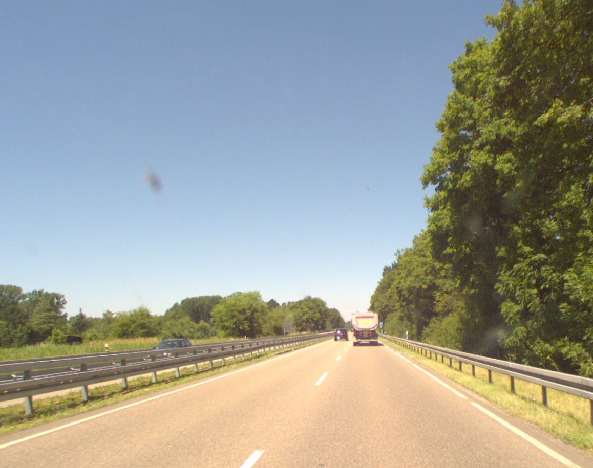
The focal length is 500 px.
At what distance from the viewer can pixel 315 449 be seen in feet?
19.9

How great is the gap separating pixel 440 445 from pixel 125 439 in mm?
4562

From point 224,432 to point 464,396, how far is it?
5932 millimetres

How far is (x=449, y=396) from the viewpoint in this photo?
1067cm

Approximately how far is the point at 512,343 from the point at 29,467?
1574 centimetres

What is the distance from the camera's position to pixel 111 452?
254 inches

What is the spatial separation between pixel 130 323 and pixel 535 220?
5545 cm

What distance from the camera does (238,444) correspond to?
6.53 m

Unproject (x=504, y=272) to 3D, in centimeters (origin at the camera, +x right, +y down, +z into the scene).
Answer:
(869, 151, 1984)

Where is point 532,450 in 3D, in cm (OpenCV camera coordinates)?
(296, 264, 556)

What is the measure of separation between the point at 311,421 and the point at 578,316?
308 inches

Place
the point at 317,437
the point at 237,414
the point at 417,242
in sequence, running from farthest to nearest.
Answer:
the point at 417,242 > the point at 237,414 > the point at 317,437

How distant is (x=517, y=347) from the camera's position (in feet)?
59.4

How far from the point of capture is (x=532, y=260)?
1726 cm

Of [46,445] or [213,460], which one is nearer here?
[213,460]

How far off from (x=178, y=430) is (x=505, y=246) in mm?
17448

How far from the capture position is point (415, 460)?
17.5 ft

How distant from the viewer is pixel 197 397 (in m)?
11.8

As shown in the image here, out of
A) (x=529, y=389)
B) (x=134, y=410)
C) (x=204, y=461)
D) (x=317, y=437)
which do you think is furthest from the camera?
(x=529, y=389)

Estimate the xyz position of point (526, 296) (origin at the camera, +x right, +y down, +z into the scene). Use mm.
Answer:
(8283, 2148, 16864)

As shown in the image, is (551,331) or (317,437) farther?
(551,331)

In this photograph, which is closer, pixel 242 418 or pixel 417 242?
pixel 242 418

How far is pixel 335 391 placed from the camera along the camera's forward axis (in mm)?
12152
